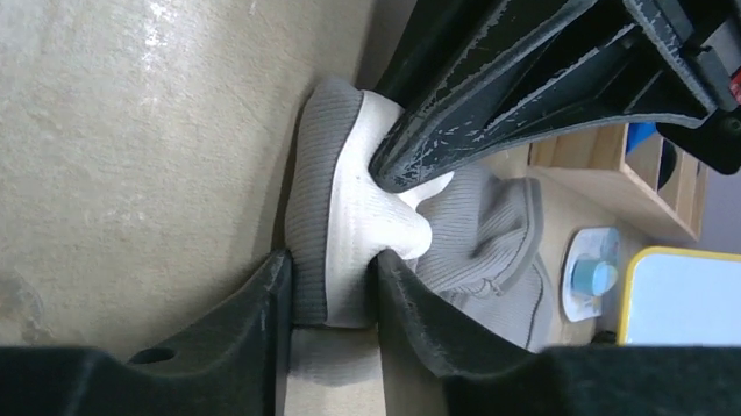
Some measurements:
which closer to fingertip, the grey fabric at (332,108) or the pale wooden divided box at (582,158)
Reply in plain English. Closest is the grey fabric.
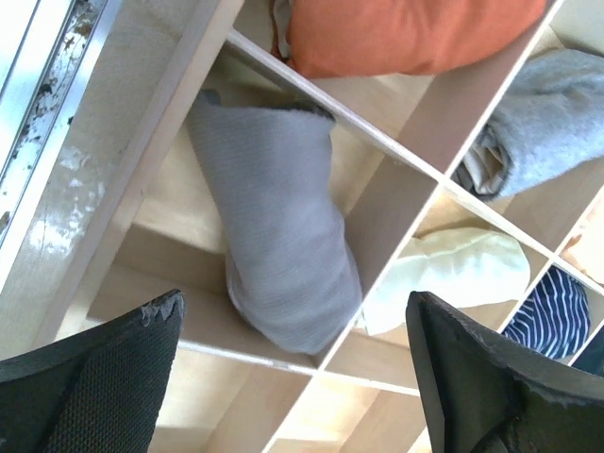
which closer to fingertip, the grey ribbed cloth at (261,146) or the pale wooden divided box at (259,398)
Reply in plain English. Closest is the grey ribbed cloth.
